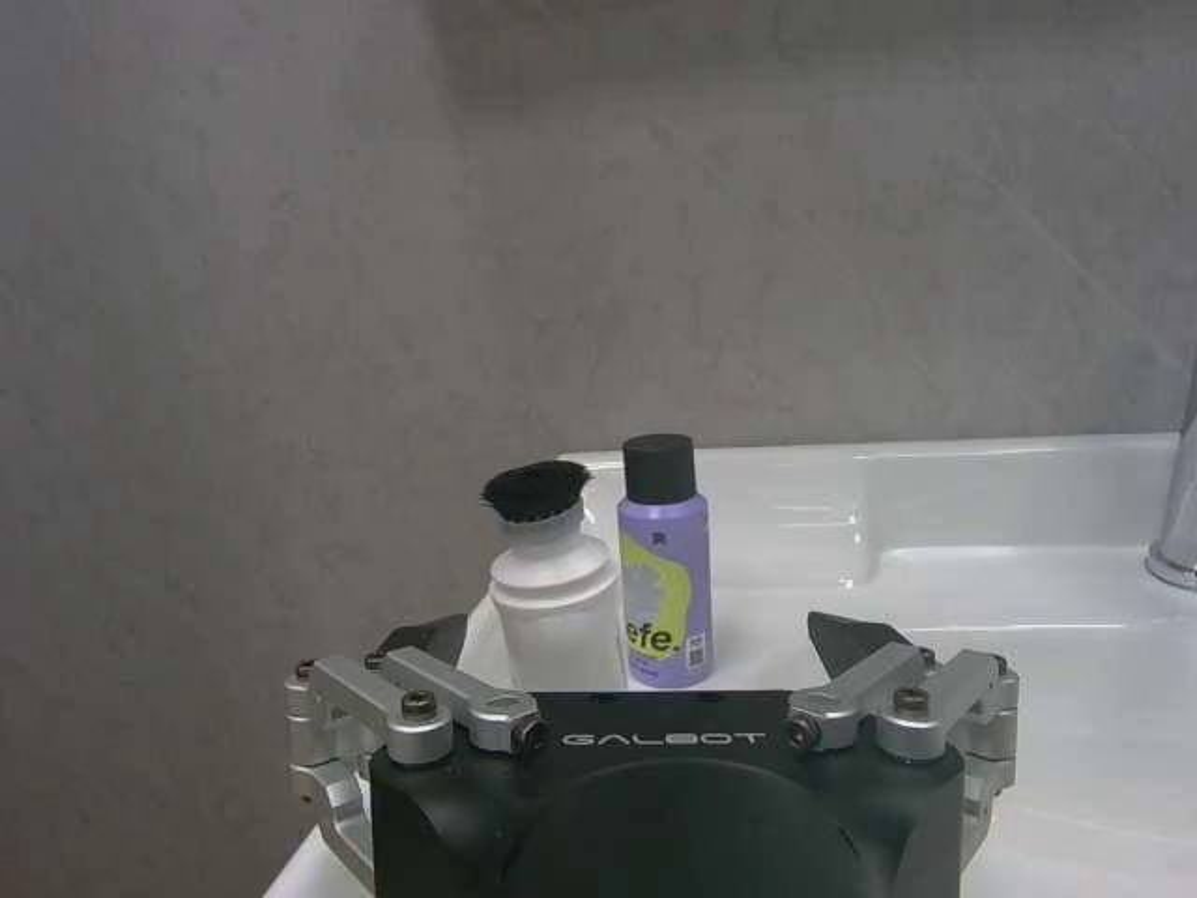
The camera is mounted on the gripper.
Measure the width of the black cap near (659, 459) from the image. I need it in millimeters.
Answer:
31 millimeters
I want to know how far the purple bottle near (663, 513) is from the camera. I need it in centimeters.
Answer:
34.2 centimeters
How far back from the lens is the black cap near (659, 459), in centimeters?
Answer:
34.0 centimeters
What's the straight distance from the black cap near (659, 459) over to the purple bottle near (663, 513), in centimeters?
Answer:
2.5 centimeters
